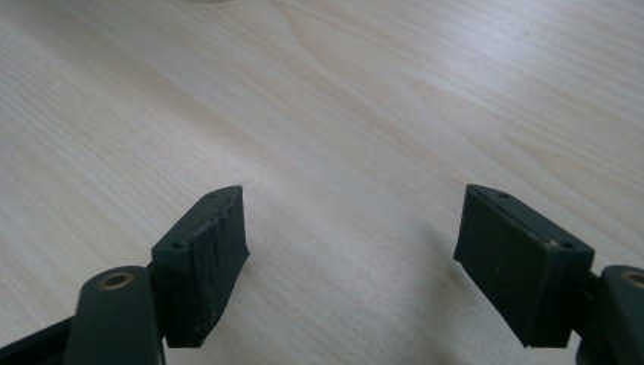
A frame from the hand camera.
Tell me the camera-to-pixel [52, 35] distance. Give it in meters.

0.154 m

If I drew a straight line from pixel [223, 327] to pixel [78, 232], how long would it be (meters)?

0.060 m

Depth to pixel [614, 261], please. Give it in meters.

0.113 m

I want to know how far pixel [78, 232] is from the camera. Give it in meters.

0.112 m

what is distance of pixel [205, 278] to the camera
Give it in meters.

0.068 m

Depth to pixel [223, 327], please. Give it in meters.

0.100 m

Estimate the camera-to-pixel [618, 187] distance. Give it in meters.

0.126 m

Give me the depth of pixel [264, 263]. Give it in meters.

0.109 m

